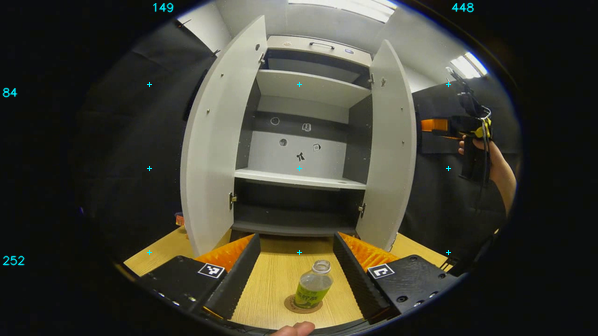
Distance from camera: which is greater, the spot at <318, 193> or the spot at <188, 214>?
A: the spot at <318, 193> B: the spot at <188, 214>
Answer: A
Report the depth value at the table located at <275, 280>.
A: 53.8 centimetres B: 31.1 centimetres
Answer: B
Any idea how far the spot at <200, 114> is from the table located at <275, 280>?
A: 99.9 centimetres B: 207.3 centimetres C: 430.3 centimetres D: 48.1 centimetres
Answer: D
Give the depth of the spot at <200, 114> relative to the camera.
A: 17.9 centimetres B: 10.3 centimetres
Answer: A
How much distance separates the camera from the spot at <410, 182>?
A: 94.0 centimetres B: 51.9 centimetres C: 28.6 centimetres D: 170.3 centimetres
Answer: C
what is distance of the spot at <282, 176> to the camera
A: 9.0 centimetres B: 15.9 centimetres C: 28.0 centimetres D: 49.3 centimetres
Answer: D
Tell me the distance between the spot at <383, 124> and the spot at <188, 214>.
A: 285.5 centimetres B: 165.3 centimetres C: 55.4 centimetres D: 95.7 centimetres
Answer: C
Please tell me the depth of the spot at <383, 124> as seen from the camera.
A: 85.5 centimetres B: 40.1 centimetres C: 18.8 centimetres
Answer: B
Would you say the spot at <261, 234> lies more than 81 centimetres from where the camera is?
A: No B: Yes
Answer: A
